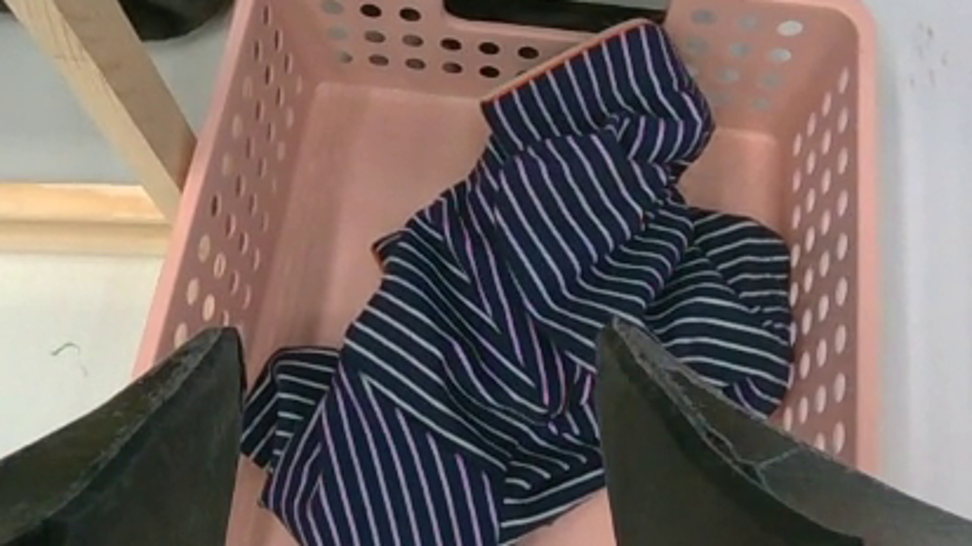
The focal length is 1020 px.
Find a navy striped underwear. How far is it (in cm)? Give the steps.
Location: (420, 431)
Endpoints: (266, 506), (696, 210)
Apparent span = sqrt((696 - 266)**2 + (506 - 210)**2) = 522 px
True span ~ 17.0 cm
Distance from the camera = focal length * true span / apparent span = 1020 * 17.0 / 522 = 33.2 cm
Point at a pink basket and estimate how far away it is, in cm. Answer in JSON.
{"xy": [344, 132], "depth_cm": 41.3}
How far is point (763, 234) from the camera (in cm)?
35.5
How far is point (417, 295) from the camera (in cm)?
33.3
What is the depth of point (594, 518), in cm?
35.0
